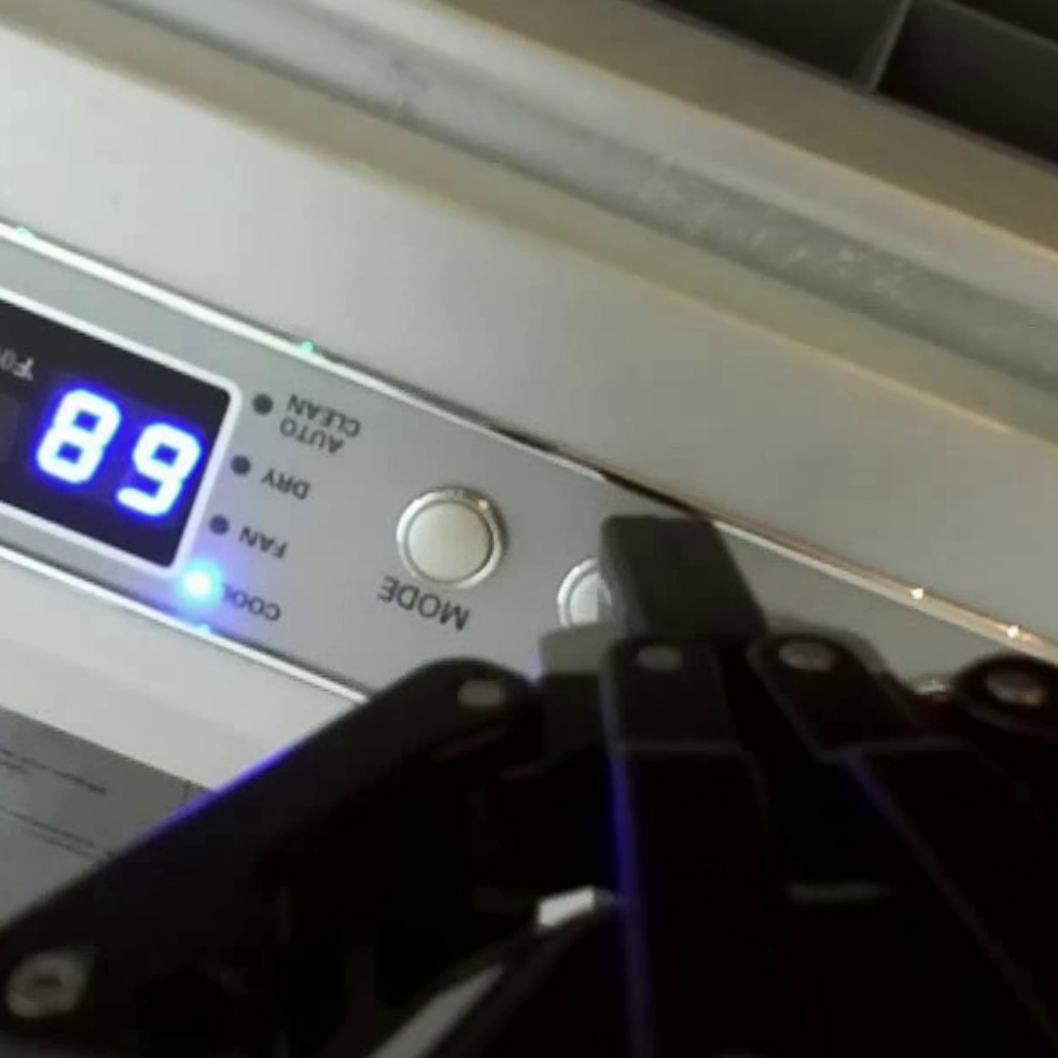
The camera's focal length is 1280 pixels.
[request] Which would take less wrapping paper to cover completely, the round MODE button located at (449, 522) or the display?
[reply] The round MODE button
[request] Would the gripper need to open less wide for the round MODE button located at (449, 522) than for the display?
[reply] Yes
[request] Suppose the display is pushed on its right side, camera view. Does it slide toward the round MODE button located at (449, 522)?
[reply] No
